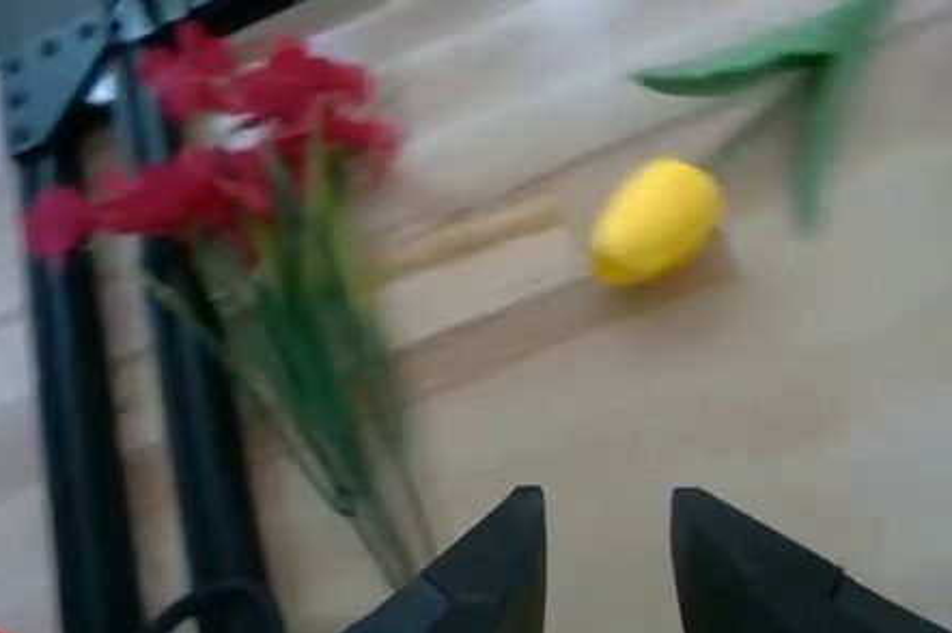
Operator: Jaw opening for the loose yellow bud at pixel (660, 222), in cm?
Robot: Approximately 4.9 centimeters.
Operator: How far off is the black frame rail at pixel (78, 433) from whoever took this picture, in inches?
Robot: That's 10.2 inches.
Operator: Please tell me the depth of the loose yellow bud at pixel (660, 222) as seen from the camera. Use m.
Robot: 0.226 meters from the camera.
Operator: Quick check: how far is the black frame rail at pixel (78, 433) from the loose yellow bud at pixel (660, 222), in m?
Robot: Estimated: 0.226 meters.
